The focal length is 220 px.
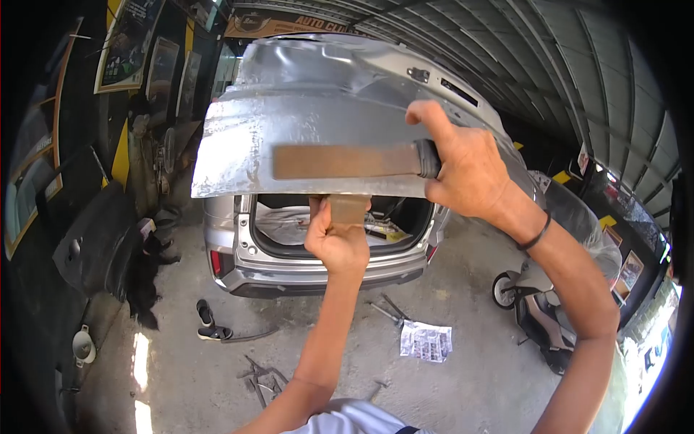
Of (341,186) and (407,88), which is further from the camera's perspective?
(407,88)

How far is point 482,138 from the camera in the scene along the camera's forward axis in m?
0.15

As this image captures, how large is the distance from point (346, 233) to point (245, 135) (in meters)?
0.19

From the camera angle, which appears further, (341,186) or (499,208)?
(341,186)

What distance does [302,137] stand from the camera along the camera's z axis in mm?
252

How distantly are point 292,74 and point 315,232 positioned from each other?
0.32m

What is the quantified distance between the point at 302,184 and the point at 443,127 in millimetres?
161

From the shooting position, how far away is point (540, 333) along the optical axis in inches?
71.15

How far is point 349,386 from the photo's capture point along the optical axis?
1.24m

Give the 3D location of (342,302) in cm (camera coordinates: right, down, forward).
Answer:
(-0.6, 9.8, 29.2)

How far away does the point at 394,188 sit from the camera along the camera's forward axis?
28.5 centimetres

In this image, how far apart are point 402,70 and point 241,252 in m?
1.04

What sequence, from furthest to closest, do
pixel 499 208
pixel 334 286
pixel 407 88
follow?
pixel 407 88 → pixel 334 286 → pixel 499 208

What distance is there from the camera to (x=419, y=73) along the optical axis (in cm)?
46.0

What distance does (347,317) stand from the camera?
30.4 centimetres

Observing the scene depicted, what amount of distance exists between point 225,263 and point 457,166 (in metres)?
1.12

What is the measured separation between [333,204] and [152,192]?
2819mm

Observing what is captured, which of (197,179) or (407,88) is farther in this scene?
(407,88)

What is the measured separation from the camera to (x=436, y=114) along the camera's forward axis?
147 mm

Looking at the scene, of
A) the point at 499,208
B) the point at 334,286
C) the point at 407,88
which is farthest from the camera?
the point at 407,88

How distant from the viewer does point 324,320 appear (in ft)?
0.97

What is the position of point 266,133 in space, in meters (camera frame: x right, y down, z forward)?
(-0.098, -0.117, 0.241)

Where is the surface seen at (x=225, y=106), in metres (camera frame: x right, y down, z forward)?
(-0.160, -0.162, 0.229)
